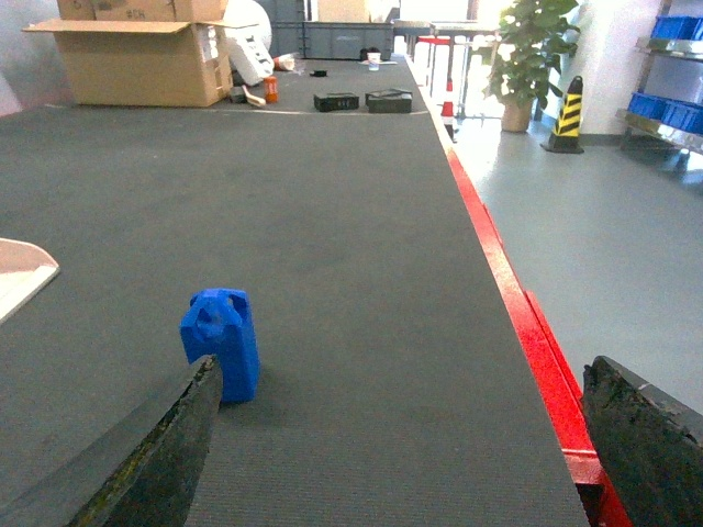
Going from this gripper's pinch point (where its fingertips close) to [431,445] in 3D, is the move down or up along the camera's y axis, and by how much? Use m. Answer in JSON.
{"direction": "down", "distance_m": 0.107}

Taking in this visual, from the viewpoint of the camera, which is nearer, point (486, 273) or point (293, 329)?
point (293, 329)

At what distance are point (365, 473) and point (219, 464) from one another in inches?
4.09

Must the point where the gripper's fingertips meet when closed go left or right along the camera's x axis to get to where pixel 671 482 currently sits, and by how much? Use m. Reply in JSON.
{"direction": "right", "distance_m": 0.044}

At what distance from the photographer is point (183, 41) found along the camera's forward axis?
135.0 centimetres

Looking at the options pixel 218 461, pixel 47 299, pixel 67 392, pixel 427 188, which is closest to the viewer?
pixel 218 461

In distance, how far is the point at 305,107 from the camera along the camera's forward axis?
1479 millimetres

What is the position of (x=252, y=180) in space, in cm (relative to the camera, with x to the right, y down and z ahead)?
(-20.5, -17.5, 84.5)

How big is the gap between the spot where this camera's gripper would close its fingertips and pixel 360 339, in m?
0.33

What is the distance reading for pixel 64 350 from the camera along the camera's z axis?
16.23 inches

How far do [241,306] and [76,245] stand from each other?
0.40 m

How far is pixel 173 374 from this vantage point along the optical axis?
38.4 centimetres

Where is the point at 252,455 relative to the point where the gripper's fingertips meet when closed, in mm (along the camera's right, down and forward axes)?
(-86, 111, 216)

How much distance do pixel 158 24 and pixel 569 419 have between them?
4.959 feet

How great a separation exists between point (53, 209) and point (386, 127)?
2.650 ft

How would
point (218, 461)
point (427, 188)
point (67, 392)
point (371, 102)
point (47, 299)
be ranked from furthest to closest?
point (371, 102) → point (427, 188) → point (47, 299) → point (67, 392) → point (218, 461)

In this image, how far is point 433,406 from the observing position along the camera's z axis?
35.9 cm

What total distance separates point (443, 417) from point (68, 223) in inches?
24.84

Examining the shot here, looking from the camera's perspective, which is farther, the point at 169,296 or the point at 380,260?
the point at 380,260

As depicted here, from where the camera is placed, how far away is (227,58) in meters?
1.62

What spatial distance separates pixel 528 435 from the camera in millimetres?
335

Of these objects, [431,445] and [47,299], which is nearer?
[431,445]

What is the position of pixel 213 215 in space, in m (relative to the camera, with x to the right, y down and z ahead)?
(-0.231, -0.089, 0.700)

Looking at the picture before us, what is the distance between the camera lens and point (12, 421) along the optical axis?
0.34 metres

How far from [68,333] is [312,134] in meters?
0.84

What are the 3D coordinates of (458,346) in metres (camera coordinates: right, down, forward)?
(0.097, 0.073, 0.426)

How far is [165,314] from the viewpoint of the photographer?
0.46m
